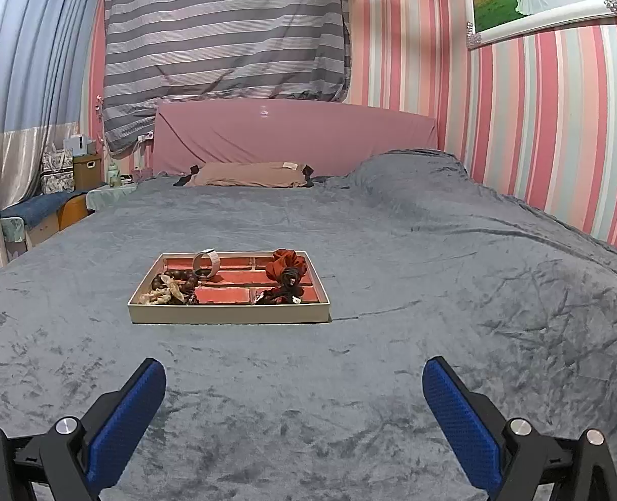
Checking: how far is the spot at (342, 171) from my camera right now?
2.03 m or so.
Need to know the nearer one: the spot at (381, 152) or the spot at (475, 37).
The spot at (475, 37).
So which is further, the spot at (471, 413) or the spot at (371, 106)?
Probably the spot at (371, 106).
Work out how far the spot at (152, 114) is from the camera's viewpoint.
That's 1.89 m.
Estimate how far from the lens the spot at (293, 181) is.
Close to 1.82 m.
